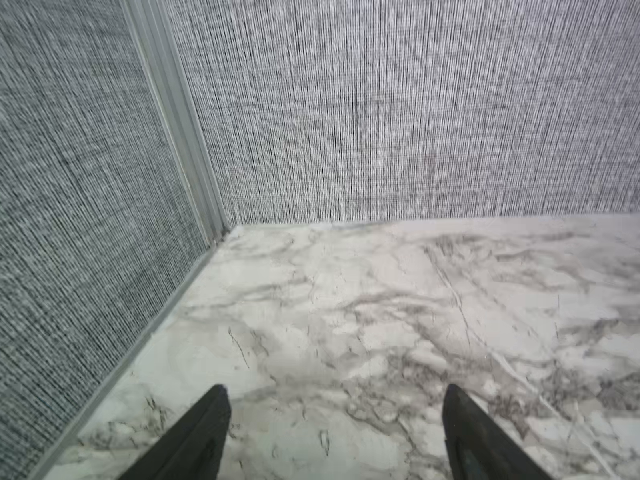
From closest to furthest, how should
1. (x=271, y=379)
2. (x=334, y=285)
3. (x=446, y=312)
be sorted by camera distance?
(x=271, y=379)
(x=446, y=312)
(x=334, y=285)

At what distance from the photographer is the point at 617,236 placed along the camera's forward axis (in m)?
0.369

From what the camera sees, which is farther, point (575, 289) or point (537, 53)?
point (537, 53)

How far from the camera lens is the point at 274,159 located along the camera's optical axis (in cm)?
49.8

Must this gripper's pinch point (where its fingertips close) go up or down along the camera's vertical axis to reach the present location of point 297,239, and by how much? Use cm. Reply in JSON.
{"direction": "up", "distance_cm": 5.2}

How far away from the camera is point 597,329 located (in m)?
0.252

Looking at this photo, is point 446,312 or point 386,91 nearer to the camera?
point 446,312

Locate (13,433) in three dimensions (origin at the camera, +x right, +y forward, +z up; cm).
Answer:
(-27.2, 24.8, -16.0)

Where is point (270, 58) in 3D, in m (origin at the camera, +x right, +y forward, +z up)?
(-0.074, 0.423, 0.260)

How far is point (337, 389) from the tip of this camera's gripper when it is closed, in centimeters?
15.9

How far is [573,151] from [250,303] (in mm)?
559

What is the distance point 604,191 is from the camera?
0.447 m

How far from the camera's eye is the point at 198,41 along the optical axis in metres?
0.422

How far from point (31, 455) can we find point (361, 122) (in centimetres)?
54.1

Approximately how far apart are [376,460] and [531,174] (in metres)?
0.494

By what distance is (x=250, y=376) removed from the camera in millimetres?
254

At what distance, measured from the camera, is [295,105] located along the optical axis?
451 millimetres

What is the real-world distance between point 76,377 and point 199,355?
0.143 metres

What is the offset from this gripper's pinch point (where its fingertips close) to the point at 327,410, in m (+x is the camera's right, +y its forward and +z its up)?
(0.003, 0.128, -0.080)

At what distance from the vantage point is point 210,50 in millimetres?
426

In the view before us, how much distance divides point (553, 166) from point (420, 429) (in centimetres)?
47.8

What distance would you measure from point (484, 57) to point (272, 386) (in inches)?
19.49

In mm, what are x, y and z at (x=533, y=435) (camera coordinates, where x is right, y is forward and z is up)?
(158, 187, -136)

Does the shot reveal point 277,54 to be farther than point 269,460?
Yes

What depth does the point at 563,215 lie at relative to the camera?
0.430m

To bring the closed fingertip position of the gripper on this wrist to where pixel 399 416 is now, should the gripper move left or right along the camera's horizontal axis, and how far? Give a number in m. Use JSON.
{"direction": "right", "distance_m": 0.061}

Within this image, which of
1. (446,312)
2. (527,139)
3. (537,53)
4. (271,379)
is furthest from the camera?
(527,139)
